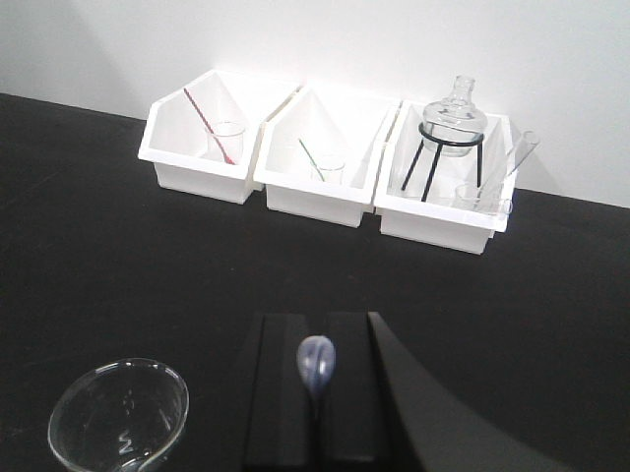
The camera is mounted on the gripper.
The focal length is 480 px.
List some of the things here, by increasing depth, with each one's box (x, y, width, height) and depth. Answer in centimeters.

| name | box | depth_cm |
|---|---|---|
| clear glass bowl | [48, 359, 141, 113] | 31.6 |
| clear glass tube | [480, 131, 60, 61] | 52.1 |
| clear glass jar | [423, 76, 64, 80] | 59.4 |
| white plastic bin | [374, 101, 142, 153] | 60.5 |
| clear beaker | [310, 153, 36, 32] | 66.3 |
| clear beaker | [453, 184, 59, 31] | 66.7 |
| white plastic bin | [139, 70, 159, 134] | 69.5 |
| clear beaker | [205, 121, 40, 43] | 70.1 |
| white plastic bin | [254, 84, 146, 143] | 78.1 |

